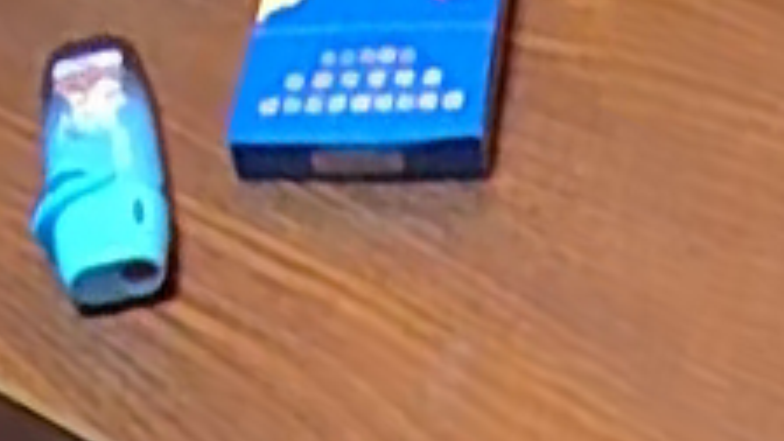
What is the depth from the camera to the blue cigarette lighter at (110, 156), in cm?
44.7
